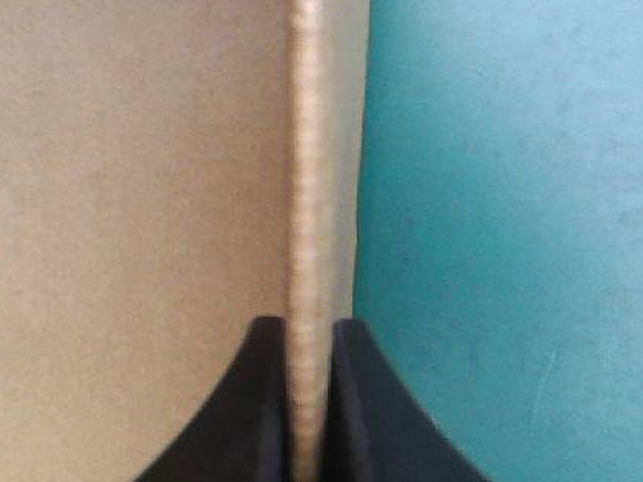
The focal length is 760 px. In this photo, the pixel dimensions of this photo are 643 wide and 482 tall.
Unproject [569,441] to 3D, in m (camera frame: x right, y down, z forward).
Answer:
(0.062, 0.050, 0.200)

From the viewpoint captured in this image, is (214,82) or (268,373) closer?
(268,373)

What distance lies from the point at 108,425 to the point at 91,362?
0.018m

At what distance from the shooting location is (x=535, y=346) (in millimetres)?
198

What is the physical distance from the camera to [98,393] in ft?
0.665

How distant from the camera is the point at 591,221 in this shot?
190 millimetres

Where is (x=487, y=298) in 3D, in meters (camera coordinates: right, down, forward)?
(0.042, 0.015, 0.198)

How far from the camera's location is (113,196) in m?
0.187

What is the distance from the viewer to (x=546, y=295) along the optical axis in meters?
0.195

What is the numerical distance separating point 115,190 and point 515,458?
0.400 ft

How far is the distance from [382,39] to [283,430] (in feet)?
0.407

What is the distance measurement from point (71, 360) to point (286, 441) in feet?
0.411

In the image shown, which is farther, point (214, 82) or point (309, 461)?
point (214, 82)

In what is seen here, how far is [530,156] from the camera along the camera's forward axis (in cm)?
18.9

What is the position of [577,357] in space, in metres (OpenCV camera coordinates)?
(0.064, 0.029, 0.196)

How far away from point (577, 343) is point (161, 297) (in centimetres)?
10.4

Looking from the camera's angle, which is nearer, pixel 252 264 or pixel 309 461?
pixel 309 461

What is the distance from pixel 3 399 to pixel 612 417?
157 mm

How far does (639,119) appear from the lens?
7.22 inches

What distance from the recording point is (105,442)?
20.6cm

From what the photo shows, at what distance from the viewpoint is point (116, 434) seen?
0.205m
